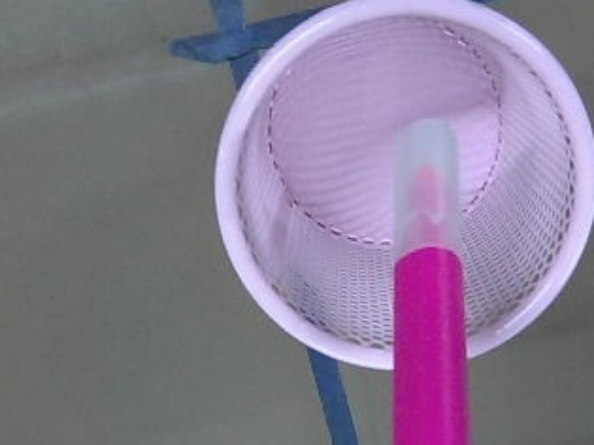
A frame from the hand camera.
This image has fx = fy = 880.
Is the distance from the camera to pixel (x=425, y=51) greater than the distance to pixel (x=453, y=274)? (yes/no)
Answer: yes
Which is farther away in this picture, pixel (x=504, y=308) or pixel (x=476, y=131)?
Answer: That would be pixel (x=476, y=131).
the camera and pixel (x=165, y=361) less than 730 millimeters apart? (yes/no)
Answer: yes
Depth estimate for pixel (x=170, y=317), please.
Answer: The depth is 322 millimeters.
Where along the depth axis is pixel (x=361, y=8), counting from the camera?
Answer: Depth: 197 millimeters.
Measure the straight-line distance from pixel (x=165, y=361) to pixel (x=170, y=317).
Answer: 17 millimeters or so.
